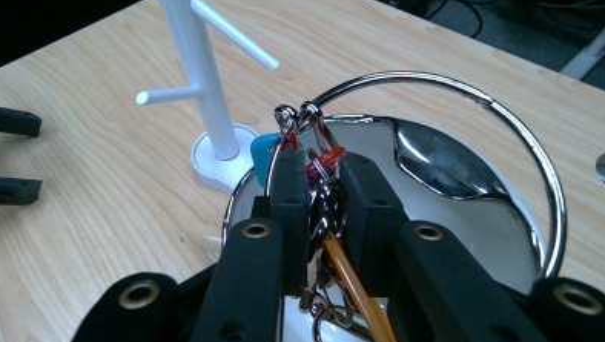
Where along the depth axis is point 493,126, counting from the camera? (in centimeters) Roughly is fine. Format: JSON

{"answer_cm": 29}

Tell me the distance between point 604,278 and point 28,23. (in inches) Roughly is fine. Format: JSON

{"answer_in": 33}

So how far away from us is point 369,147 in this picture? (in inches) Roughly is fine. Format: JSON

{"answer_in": 6}

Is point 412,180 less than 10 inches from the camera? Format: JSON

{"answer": true}

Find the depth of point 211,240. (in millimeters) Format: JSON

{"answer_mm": 239}

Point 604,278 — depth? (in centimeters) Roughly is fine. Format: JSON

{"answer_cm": 21}

